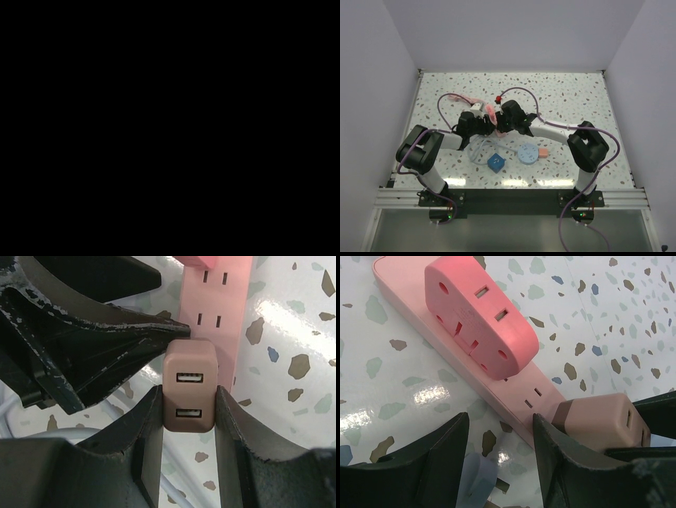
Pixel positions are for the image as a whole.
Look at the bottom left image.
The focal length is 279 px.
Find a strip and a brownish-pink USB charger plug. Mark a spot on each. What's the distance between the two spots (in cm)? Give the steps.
Strip: at (225, 278), depth ≈ 17.8 cm
Brownish-pink USB charger plug: at (188, 387), depth ≈ 12.9 cm
Offset in the image plane ≈ 6.9 cm
Depth offset = 17.8 − 12.9 = 4.9 cm
Straight-line distance = √(offset in the image plane² + depth offset²) = √(6.9² + 4.9²) = 8.5 cm
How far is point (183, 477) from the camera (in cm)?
22.7
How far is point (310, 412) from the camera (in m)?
0.203
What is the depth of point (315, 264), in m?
0.194
